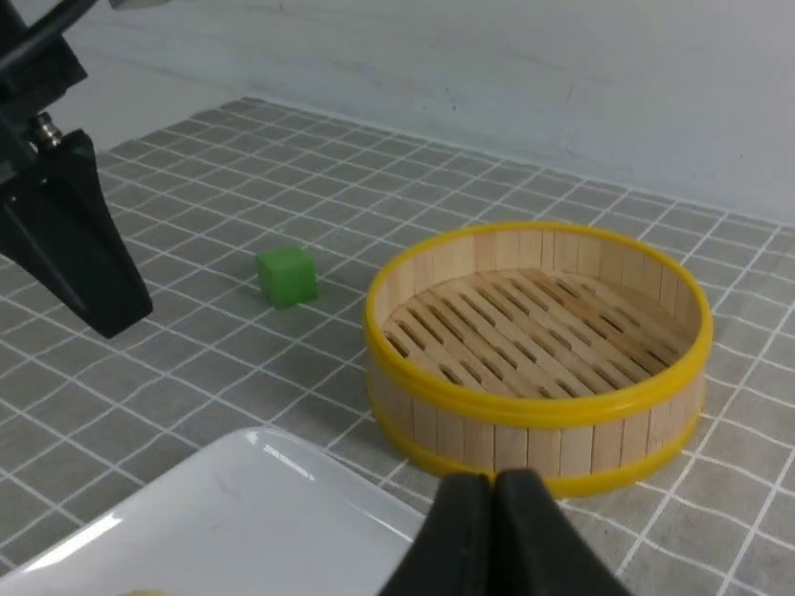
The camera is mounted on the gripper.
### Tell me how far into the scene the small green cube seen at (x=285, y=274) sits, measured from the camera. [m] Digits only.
0.669

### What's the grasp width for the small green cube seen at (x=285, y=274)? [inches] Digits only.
1.8

